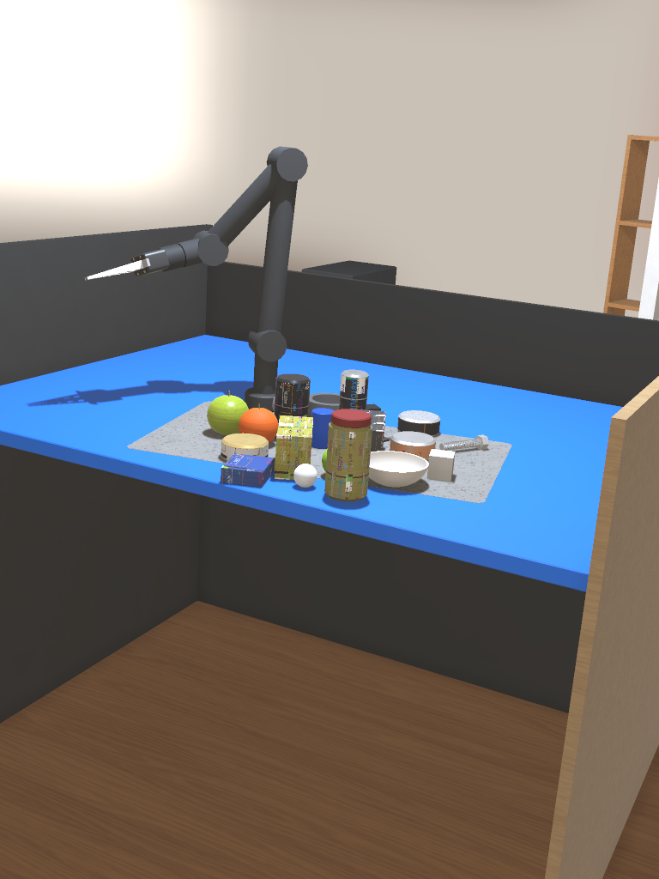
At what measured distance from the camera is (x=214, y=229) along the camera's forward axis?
2.17m

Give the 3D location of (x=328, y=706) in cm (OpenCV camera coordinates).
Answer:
(-0.3, 67.3, 266.6)

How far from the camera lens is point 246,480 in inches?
69.66

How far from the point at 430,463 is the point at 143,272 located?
0.71 m

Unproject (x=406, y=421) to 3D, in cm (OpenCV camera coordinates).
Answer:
(15.3, -3.7, 211.2)

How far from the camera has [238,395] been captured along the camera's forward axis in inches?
92.37

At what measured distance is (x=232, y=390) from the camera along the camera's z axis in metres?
2.39

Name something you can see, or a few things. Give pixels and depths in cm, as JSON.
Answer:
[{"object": "box", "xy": [293, 445], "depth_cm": 179.6}]

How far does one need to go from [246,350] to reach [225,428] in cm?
81.6

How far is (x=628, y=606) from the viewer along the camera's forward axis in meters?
1.75

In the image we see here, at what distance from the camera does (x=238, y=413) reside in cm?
200.9

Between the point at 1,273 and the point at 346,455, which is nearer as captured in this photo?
the point at 346,455

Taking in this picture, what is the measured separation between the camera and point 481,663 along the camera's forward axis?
2794 millimetres

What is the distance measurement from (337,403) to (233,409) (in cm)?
23.8

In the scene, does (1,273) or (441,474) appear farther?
(1,273)

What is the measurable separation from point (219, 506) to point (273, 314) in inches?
40.54

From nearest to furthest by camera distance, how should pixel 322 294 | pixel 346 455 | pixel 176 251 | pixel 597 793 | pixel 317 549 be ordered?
pixel 346 455 → pixel 597 793 → pixel 176 251 → pixel 322 294 → pixel 317 549

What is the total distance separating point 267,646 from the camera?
2.95m
